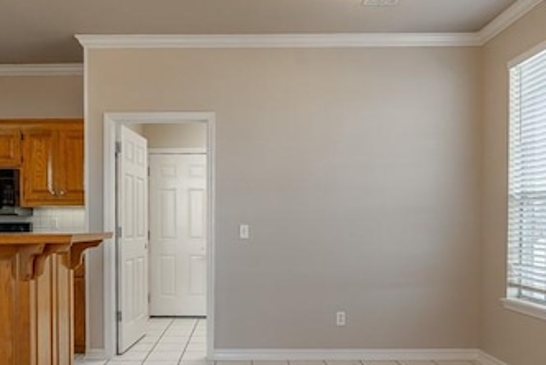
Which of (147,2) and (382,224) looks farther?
(382,224)

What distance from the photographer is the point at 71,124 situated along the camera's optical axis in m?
4.27

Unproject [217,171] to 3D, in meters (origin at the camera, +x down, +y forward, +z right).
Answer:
(-0.08, 3.95, -0.48)

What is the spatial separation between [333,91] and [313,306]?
5.98 feet

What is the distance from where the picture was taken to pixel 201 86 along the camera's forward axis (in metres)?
4.00

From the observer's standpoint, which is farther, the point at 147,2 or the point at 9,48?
the point at 9,48

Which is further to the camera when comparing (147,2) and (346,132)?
(346,132)

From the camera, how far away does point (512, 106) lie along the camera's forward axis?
3.75 metres

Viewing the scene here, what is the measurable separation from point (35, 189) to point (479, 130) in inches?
156

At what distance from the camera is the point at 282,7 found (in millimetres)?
3542

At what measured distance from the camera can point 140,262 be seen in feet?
15.0

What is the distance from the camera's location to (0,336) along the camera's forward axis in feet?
6.78

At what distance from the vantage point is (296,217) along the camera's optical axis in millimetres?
3984

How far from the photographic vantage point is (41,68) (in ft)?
15.3

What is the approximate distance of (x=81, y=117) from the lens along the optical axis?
181 inches

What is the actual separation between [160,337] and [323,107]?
2.77m

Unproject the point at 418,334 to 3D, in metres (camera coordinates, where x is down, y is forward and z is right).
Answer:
(1.30, 3.99, 1.22)

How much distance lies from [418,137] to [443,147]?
222mm

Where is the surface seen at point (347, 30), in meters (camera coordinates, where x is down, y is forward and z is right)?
(-1.20, 4.01, 0.58)

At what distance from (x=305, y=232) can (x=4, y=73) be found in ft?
11.2

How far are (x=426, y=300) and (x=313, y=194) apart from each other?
4.28 feet
